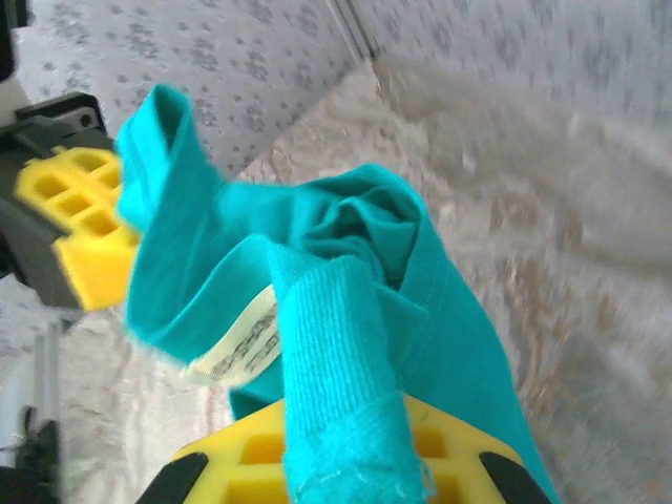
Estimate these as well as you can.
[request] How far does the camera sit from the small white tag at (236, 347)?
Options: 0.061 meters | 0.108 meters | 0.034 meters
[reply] 0.108 meters
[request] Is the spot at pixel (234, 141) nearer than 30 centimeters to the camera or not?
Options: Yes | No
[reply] No
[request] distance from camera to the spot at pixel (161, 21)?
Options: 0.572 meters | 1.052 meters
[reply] 0.572 meters
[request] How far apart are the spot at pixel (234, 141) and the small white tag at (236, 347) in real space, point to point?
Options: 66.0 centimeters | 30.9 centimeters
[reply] 66.0 centimeters
